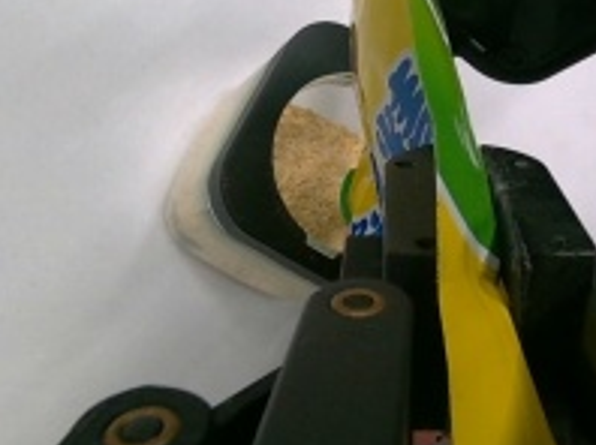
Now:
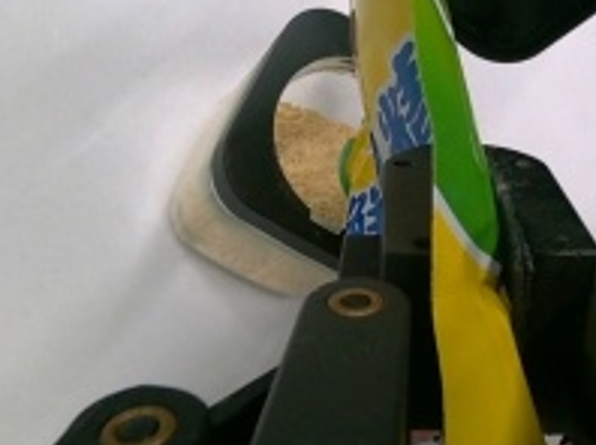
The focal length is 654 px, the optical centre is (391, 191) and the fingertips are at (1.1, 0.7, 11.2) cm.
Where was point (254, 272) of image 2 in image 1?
[249, 275]
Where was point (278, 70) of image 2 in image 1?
[279, 89]
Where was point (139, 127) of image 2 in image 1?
[137, 122]
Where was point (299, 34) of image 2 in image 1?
[302, 50]
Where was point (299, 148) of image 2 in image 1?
[298, 150]
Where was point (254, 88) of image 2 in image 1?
[255, 106]
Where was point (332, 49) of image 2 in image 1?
[334, 66]
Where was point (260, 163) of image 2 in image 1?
[257, 186]
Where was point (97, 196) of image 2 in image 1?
[92, 194]
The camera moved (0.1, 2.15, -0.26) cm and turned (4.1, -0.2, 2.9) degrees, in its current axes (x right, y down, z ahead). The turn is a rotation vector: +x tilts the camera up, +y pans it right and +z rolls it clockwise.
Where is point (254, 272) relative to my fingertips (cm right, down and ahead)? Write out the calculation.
Same point in image 1: (249, 275)
Lens distortion: small
Without the rotation = (249, 275) rotated by (-4.1, 0.2, -2.9) degrees = (255, 330)
Parallax in y = 330 - 272 = 58 px
Pixels from centre = 330 - 191 = 139 px
Depth = (focal length * move down - pixels from centre * move ahead) / parallax = (654 * 2.15 - 139 * (-0.26)) / 58 = (1406.1 - (-36.14)) / 58 = 1442.24 / 58 = 24.9 cm
Right of the camera = (x - centre x) * depth / focal length = (254 - 391) * 24.9 / 654 = -5.2 cm
Down from the camera = (y - centre y) * depth / focal length = (272 - 191) * 24.9 / 654 = 3.1 cm
Offset = (right, down, depth) - fingertips = (-5.2, 3.1, 24.9) - (1.1, 0.7, 11.2) = (-6.3, 2.4, 13.7) cm
If I closed now, would that point be between the fingertips? no
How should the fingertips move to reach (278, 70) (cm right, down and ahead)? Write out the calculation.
Same point in image 1: (279, 89)
Lens distortion: small
Without the rotation = (279, 89) rotated by (-4.1, 0.2, -2.9) degrees = (278, 142)
Parallax in y = 142 - 70 = 72 px
Pixels from centre = 142 - 191 = -49 px
Depth = (focal length * move down - pixels from centre * move ahead) / parallax = (654 * 2.15 - (-49) * (-0.26)) / 72 = (1406.1 - 12.74) / 72 = 1393.36 / 72 = 19.4 cm
Right of the camera = (x - centre x) * depth / focal length = (278 - 391) * 19.4 / 654 = -3.4 cm
Down from the camera = (y - centre y) * depth / focal length = (70 - 191) * 19.4 / 654 = -3.6 cm
Offset = (right, down, depth) - fingertips = (-3.4, -3.6, 19.4) - (1.1, 0.7, 11.2) = (-4.5, -4.3, 8.2) cm
If I closed now, would that point be between the fingertips? no
